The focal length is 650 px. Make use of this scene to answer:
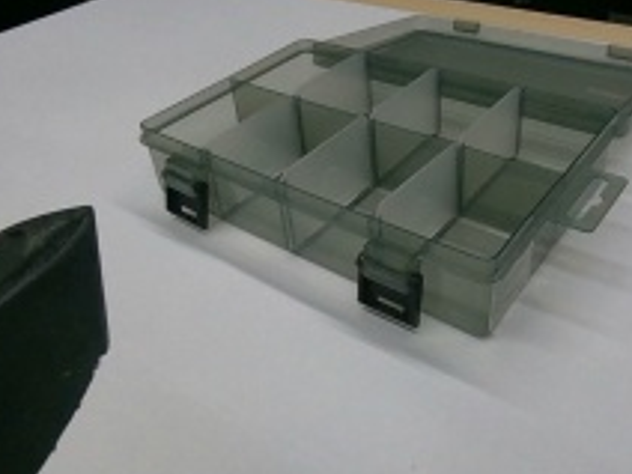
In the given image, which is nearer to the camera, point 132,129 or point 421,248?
point 421,248

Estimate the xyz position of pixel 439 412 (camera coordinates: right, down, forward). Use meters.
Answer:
(0.043, 0.060, 0.224)

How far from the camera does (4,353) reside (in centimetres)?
6.5

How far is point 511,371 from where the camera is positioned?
23.4cm

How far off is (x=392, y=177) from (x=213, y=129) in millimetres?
107

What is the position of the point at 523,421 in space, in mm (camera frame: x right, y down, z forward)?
(69, 61, 218)

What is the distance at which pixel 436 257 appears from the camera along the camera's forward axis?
0.232 metres

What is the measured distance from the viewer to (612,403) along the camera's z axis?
8.62 inches

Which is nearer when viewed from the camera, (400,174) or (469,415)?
(469,415)

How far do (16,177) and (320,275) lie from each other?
204mm

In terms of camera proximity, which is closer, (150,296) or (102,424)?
(102,424)

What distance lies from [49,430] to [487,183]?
9.35 inches

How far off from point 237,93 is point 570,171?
18.7 centimetres

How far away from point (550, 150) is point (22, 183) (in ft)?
0.953

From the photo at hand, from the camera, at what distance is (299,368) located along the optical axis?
0.246 metres

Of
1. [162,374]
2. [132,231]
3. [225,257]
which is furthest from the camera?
[132,231]

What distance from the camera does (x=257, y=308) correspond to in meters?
0.273

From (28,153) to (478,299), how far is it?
11.58 inches

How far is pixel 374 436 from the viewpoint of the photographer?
0.219 m

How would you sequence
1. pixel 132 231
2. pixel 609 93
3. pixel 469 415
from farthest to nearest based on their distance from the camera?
pixel 609 93
pixel 132 231
pixel 469 415

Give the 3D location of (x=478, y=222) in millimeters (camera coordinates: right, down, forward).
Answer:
(76, -7, 299)

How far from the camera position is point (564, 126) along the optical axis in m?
0.314

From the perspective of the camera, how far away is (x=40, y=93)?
0.469 meters
